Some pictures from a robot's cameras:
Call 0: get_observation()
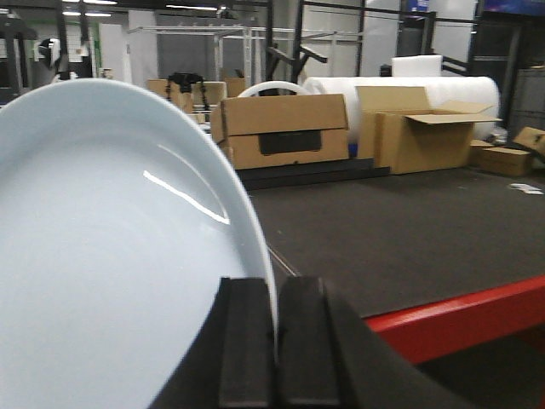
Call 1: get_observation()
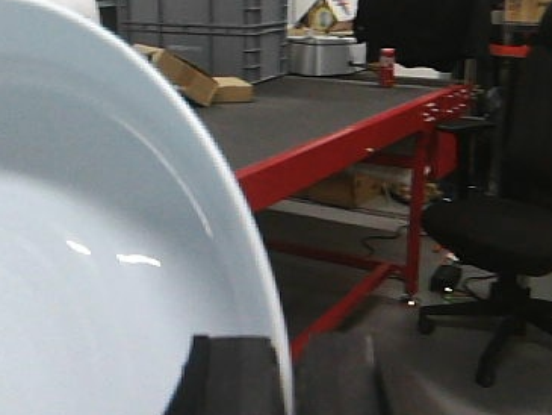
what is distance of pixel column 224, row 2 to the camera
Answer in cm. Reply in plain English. Pixel column 224, row 2 sits about 266.4 centimetres away.
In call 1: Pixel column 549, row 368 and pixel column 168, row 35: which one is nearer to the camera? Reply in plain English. It's pixel column 549, row 368.
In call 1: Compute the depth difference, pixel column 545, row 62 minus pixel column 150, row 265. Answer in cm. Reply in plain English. My estimate is 222.5 centimetres.
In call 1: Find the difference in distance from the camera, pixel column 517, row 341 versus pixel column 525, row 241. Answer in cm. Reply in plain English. My estimate is 36.1 centimetres.
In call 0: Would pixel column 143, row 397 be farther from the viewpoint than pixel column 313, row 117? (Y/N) N
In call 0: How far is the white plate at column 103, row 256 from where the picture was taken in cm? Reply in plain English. Depth: 16.6 centimetres.
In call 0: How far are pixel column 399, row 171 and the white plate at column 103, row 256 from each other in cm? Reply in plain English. Looks like 167.6 centimetres.
